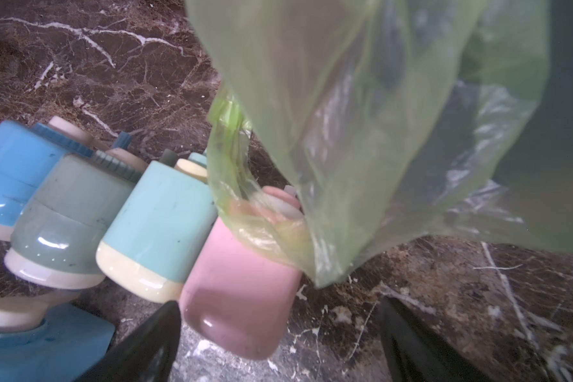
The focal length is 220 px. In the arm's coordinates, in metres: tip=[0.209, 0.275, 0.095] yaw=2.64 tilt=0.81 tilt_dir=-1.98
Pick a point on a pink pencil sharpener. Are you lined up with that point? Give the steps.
Pink pencil sharpener: at (237, 289)
Spot straight below the gripper: (284, 308)
Offset right in the picture: about -0.021 m
Offset up in the picture: about 0.008 m
Picture right, in the arm's axes = (cos(yaw), sin(yaw)) = (cos(2.64), sin(2.64)) = (-0.877, 0.481)
Picture up, in the arm's axes = (-sin(yaw), cos(yaw)) = (-0.481, -0.877)
Move = offset right * picture right + offset up * picture up = -0.021 * (-0.877, 0.481) + 0.008 * (-0.481, -0.877) = (0.015, -0.017) m
Goal = tip + move = (0.209, 0.275) + (0.015, -0.017) = (0.224, 0.258) m
Distance to move = sqrt(0.015^2 + (-0.017)^2) = 0.023 m
Lined up (within 0.02 m)? 0.023 >= 0.02, so no
